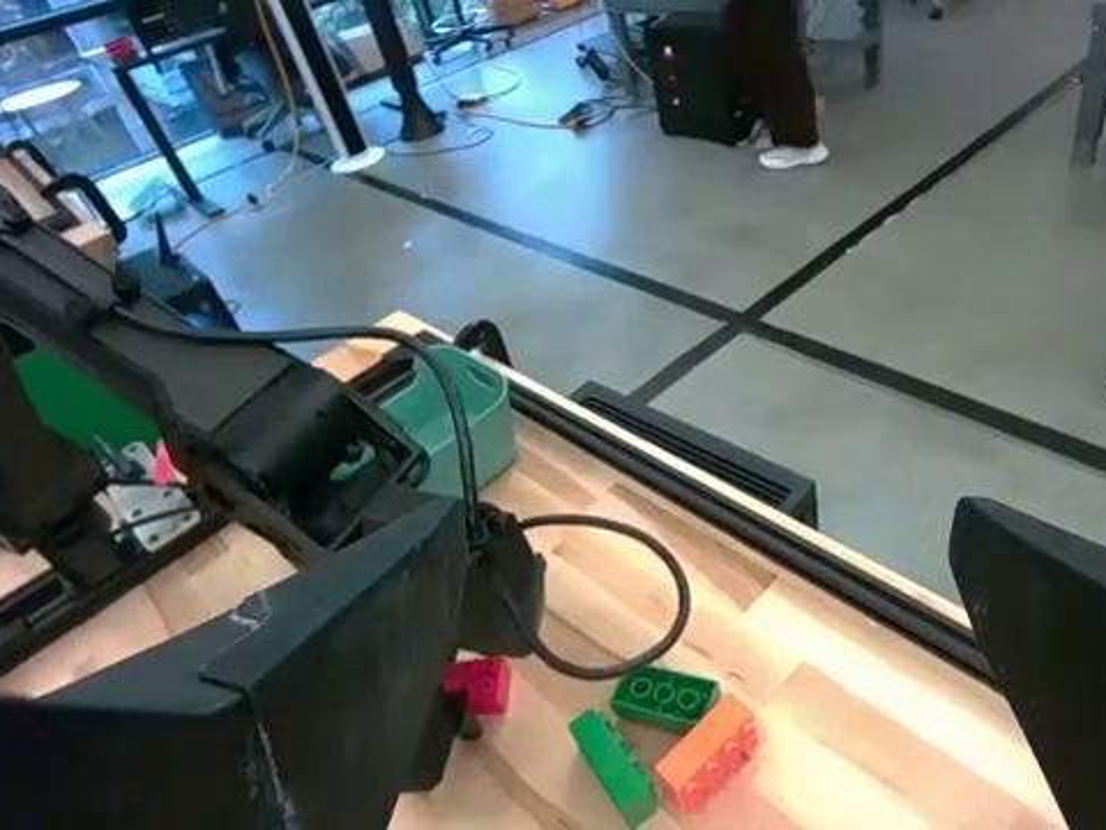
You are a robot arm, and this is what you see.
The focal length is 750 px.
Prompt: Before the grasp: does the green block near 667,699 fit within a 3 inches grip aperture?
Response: yes

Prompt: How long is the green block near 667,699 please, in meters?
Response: 0.061 meters

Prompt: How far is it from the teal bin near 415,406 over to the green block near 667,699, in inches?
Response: 16.2 inches

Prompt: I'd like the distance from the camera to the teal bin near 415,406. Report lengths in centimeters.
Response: 74.4 centimeters

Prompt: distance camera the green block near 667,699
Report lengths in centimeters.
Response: 47.1 centimeters

